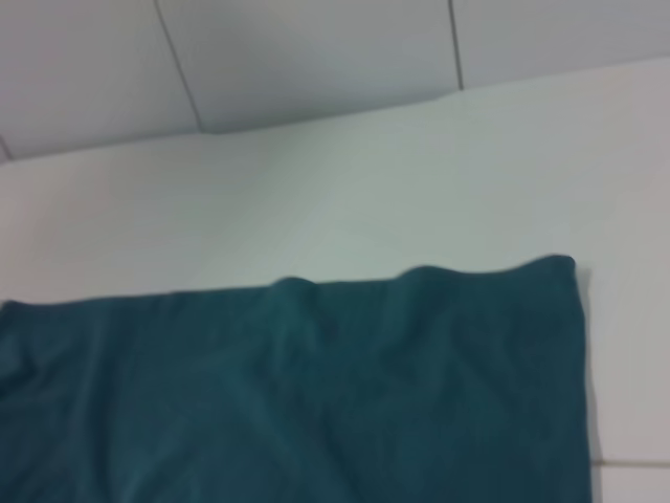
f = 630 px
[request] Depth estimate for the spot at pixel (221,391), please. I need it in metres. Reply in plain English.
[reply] Depth: 0.448 metres.
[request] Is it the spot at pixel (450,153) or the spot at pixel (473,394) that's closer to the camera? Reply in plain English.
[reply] It looks like the spot at pixel (473,394) is nearer.
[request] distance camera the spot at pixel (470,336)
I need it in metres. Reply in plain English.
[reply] 0.432 metres, roughly.
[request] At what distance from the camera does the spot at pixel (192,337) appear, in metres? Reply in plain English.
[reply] 0.512 metres, roughly.
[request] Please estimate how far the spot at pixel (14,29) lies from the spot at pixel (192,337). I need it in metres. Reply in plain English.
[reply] Looks like 0.700 metres.
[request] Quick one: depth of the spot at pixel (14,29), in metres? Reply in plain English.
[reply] Approximately 0.952 metres.
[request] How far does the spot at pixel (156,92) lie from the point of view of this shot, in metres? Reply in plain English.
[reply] 0.944 metres.
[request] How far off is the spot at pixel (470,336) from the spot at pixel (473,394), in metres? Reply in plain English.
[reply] Best guess: 0.054 metres.
